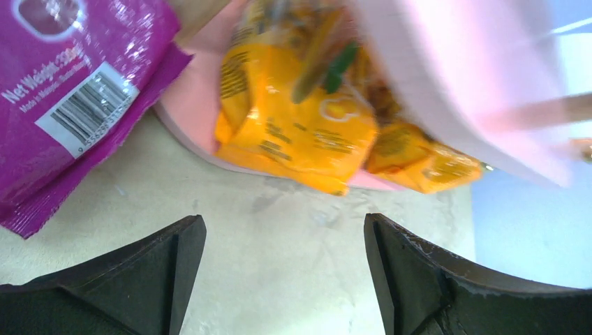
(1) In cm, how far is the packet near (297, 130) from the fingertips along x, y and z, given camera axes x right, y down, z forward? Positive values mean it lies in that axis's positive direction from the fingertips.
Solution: 0.5, -5.4, 6.9
